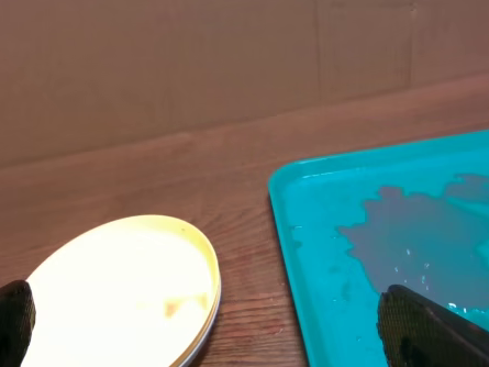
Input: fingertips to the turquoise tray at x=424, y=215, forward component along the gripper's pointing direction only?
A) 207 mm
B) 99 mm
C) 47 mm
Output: A) 207 mm
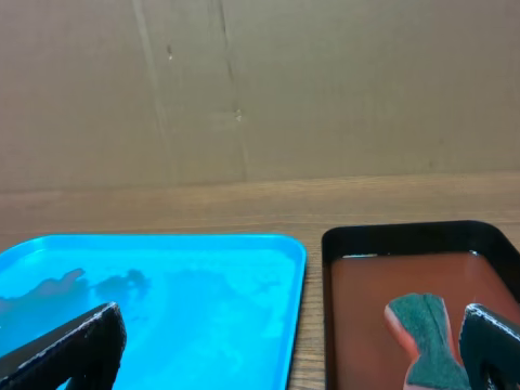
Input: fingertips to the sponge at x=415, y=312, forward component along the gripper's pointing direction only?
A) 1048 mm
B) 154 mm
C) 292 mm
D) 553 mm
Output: B) 154 mm
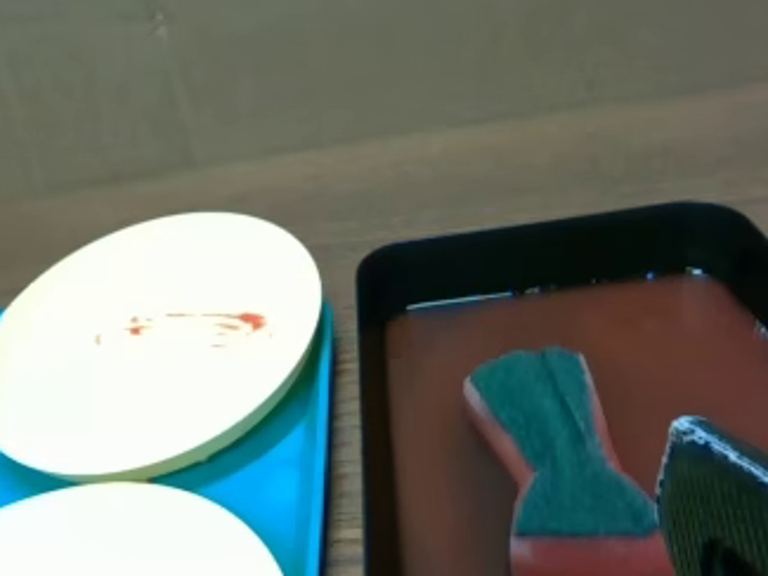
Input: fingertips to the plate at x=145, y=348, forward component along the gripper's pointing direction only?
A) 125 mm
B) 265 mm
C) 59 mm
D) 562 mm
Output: B) 265 mm
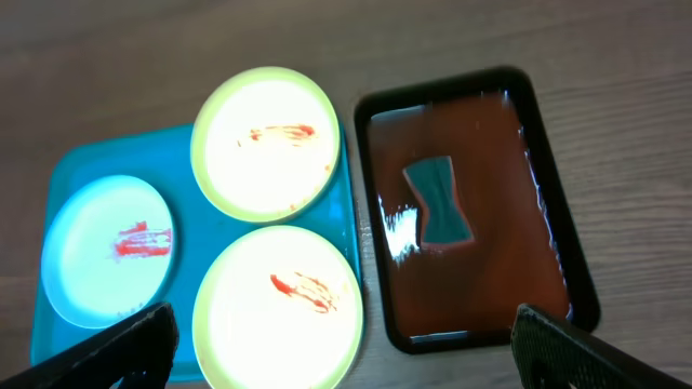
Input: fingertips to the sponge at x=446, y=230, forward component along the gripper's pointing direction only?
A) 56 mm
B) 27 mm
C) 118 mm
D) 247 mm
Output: D) 247 mm
